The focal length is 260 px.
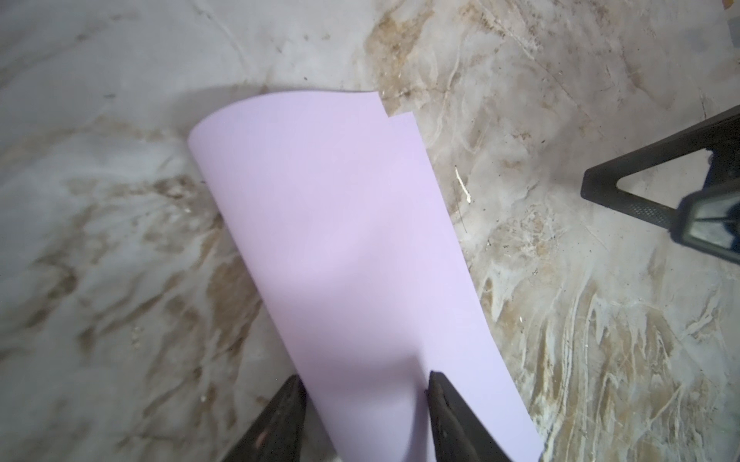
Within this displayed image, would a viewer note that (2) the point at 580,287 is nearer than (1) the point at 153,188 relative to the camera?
No

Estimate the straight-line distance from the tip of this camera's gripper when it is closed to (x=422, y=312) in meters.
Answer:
0.040

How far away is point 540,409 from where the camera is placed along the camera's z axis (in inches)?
5.76

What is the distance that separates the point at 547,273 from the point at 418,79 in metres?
0.128

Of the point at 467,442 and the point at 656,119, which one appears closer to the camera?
the point at 467,442

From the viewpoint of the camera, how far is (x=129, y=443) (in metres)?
0.078

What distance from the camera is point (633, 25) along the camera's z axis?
0.221 m

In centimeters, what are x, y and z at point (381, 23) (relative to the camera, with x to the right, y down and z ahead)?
(0.8, -9.8, 12.4)

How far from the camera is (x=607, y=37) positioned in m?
0.203

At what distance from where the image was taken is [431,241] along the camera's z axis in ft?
0.403

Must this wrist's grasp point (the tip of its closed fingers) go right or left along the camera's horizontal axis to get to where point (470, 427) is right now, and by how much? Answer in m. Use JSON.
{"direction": "right", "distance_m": 0.028}

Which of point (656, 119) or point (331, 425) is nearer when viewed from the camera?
point (331, 425)

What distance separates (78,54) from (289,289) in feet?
0.309

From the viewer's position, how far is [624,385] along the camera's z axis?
180 millimetres

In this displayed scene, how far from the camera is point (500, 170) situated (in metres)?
0.148

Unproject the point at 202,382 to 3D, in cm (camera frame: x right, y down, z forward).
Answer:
(-5.4, 4.3, 8.6)

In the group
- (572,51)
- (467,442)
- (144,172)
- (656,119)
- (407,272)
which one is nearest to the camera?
(467,442)

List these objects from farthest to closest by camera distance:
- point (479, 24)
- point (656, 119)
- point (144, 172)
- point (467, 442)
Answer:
point (656, 119)
point (479, 24)
point (144, 172)
point (467, 442)

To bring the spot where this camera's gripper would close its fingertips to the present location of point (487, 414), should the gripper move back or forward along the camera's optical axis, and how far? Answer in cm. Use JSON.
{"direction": "forward", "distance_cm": 3.1}

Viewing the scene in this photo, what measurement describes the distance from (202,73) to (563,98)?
212 mm

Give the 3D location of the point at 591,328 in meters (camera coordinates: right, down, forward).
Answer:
(0.149, 0.052, 0.170)

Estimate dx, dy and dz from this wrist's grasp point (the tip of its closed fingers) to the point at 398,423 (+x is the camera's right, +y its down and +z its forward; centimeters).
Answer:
(1.4, 1.6, 0.9)

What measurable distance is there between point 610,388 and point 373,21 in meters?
0.253

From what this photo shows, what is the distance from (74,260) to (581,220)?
0.251 meters

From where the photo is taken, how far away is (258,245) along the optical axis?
0.308ft

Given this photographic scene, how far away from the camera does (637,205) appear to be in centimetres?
13.8

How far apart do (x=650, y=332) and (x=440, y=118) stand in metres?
0.226
